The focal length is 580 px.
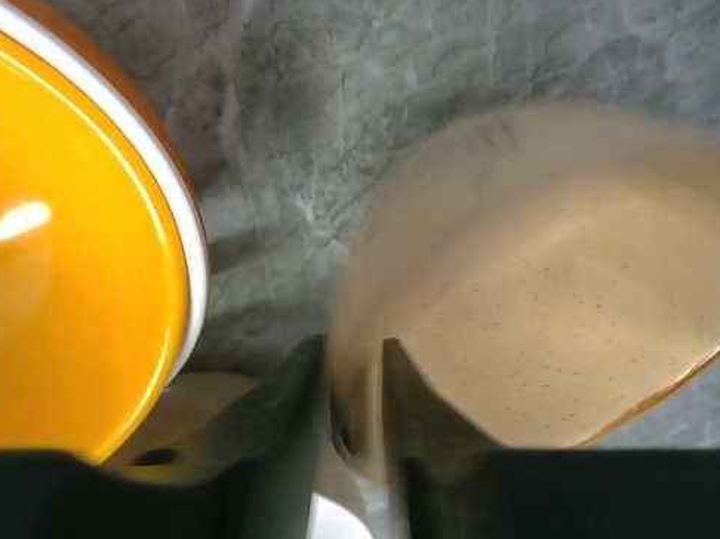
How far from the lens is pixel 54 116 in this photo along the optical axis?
0.320 ft

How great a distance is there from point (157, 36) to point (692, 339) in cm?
21.2

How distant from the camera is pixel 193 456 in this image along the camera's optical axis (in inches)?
2.90

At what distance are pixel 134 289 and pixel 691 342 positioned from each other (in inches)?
8.02

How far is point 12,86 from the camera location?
9.5 centimetres

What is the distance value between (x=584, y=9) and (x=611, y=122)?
0.116ft

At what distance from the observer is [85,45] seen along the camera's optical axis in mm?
97

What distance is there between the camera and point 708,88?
0.536ft

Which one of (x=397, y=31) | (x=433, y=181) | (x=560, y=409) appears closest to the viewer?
(x=397, y=31)

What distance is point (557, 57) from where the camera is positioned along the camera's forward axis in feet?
0.504

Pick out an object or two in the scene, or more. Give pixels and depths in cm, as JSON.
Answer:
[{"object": "tan speckled bowl", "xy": [581, 295], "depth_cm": 20.1}, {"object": "orange bowl", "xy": [21, 219], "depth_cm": 12.2}]

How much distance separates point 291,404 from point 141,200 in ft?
0.144

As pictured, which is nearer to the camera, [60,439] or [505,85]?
[60,439]

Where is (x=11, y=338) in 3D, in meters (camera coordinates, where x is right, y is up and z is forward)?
(-0.078, -0.015, 0.130)

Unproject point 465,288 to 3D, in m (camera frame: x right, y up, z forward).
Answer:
(0.035, -0.006, 0.194)

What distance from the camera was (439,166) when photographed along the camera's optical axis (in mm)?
171

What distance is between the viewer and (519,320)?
0.203 meters

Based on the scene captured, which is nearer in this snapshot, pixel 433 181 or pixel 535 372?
pixel 433 181
